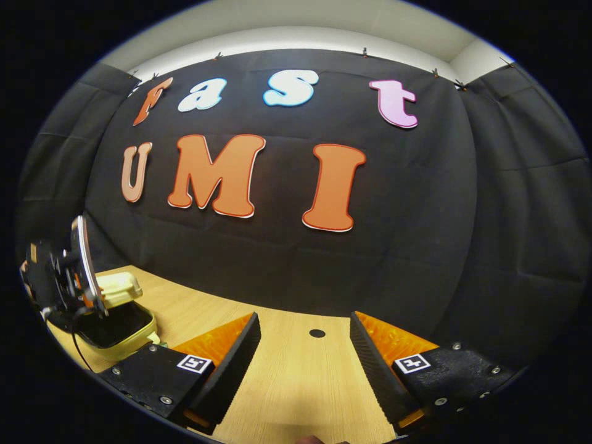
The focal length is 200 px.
The depth of the spot at pixel (x=404, y=252) is 58 cm.
The spot at pixel (x=287, y=115) sits 57 cm from the camera.
The spot at pixel (x=420, y=265) appears at a camera distance of 57 cm.
Relative to the camera, the spot at pixel (x=309, y=369) sits at a depth of 35 cm.
From the lens, the spot at pixel (x=311, y=166) is about 58 cm away.
The spot at pixel (x=351, y=89) sits 54 cm from the camera.
